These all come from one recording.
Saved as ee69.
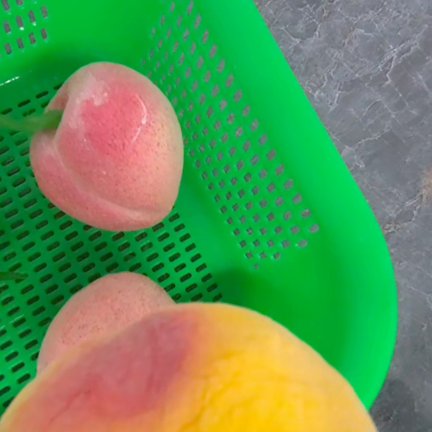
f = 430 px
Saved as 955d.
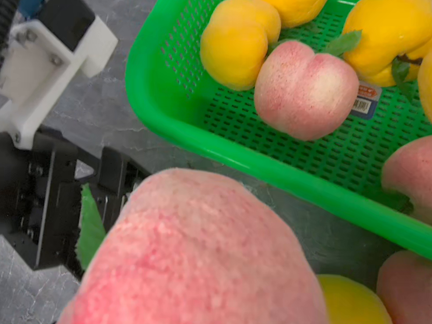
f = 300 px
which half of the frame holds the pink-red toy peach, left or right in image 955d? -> Right.
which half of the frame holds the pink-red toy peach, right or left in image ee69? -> Left.
